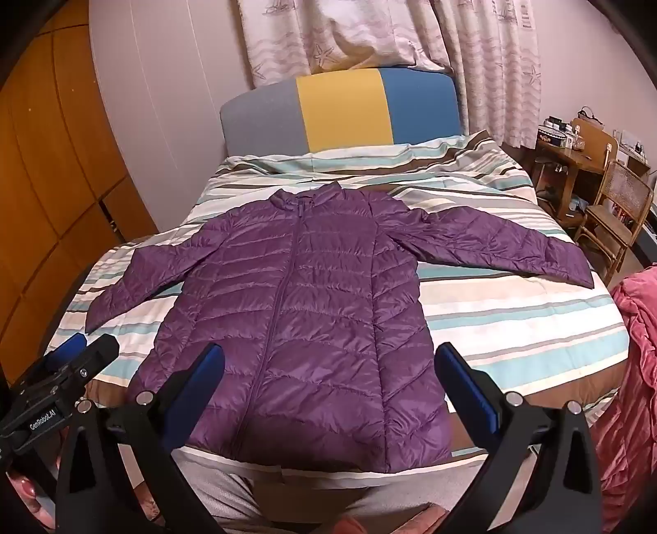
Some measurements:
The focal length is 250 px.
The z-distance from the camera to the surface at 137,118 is 44 in.
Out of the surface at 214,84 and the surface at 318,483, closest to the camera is the surface at 318,483.
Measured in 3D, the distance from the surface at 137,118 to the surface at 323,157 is 56 in.
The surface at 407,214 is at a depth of 20 in.
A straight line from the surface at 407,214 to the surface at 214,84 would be 56 in long.
